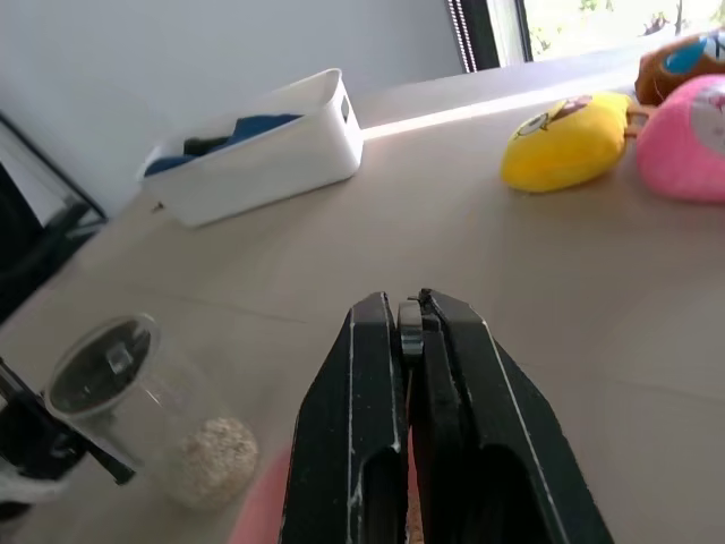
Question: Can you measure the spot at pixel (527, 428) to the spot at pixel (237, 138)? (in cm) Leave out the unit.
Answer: 50.0

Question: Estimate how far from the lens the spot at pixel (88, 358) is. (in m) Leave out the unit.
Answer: 0.245

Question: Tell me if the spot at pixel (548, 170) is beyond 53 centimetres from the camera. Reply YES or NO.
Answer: NO.

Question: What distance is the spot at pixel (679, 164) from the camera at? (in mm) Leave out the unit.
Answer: 266

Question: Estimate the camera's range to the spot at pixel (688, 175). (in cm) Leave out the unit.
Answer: 26.4

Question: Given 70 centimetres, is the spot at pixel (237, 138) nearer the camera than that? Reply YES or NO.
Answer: YES.

